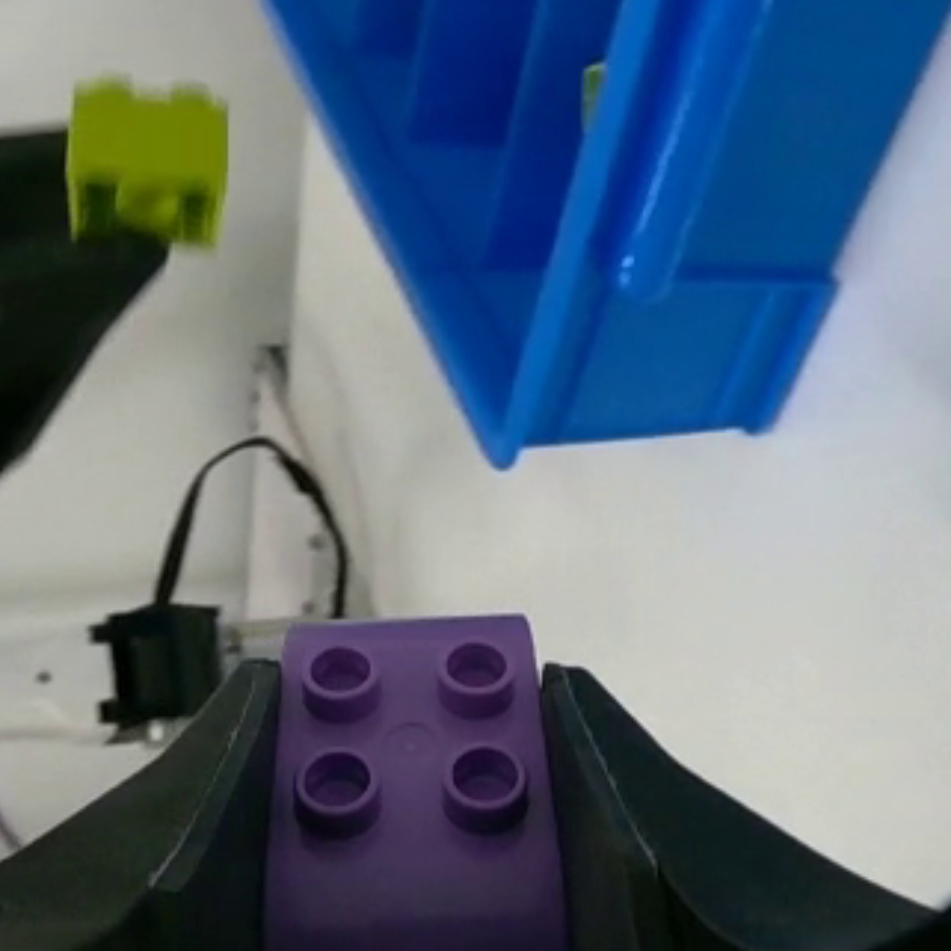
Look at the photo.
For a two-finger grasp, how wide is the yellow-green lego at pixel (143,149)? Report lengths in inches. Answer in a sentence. For the yellow-green lego at pixel (143,149), the width is 1.2 inches.
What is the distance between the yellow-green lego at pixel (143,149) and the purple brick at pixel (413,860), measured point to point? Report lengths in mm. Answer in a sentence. distance from the yellow-green lego at pixel (143,149) to the purple brick at pixel (413,860) is roughly 172 millimeters
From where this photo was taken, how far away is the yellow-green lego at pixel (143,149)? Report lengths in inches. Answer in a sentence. The camera sees the yellow-green lego at pixel (143,149) at a depth of 9.4 inches.
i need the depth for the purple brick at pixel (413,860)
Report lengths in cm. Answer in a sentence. The z-distance from the camera to the purple brick at pixel (413,860) is 11.9 centimeters.
